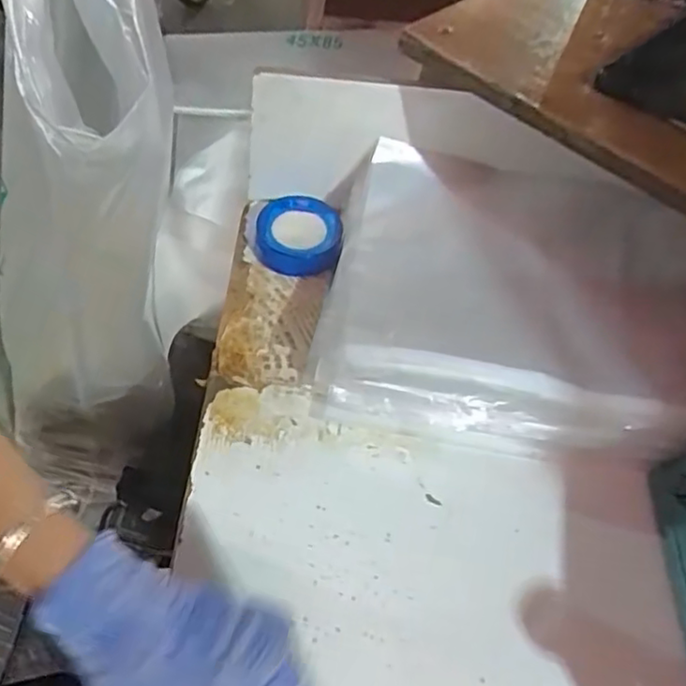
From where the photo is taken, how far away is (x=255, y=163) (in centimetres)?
54.3

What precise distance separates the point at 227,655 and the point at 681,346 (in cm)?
36.8

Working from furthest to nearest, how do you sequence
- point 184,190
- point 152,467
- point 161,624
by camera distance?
point 184,190, point 152,467, point 161,624

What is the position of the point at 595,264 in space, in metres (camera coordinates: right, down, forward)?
(0.182, -0.056, 0.516)

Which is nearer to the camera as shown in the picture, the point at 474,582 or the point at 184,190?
the point at 474,582

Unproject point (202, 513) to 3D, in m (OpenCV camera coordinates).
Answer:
(-0.087, 0.105, 0.385)

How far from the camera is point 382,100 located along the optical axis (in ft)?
1.638

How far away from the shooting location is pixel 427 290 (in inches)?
17.62

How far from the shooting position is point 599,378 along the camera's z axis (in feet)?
1.402

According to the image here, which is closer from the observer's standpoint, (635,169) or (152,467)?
(635,169)

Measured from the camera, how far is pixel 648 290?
50.9 cm

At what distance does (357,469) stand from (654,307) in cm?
24.4

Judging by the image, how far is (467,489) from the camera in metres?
0.426

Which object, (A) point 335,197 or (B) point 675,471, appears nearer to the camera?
(B) point 675,471

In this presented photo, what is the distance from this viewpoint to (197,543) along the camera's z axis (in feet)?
1.222

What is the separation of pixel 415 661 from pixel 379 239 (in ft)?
0.915

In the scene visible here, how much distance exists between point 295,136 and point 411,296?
176 mm

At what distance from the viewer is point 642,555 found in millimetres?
422

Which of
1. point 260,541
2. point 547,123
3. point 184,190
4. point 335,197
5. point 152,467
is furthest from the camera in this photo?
point 184,190

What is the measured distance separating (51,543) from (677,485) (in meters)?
0.370

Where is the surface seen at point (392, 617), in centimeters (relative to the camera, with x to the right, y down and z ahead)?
(2.7, 15.7, 36.8)

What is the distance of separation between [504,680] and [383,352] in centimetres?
19.6

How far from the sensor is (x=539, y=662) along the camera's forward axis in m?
0.371
